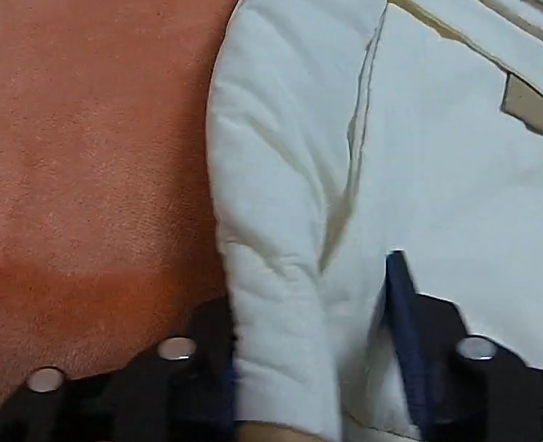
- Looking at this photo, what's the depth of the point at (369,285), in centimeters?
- 11.8 centimeters.
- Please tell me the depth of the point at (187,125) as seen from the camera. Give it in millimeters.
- 155 millimeters.
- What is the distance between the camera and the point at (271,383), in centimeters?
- 8.4 centimeters.
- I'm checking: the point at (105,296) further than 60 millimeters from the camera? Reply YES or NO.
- YES.
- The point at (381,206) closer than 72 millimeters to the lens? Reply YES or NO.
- NO.
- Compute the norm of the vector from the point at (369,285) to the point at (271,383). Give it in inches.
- 1.8 inches.
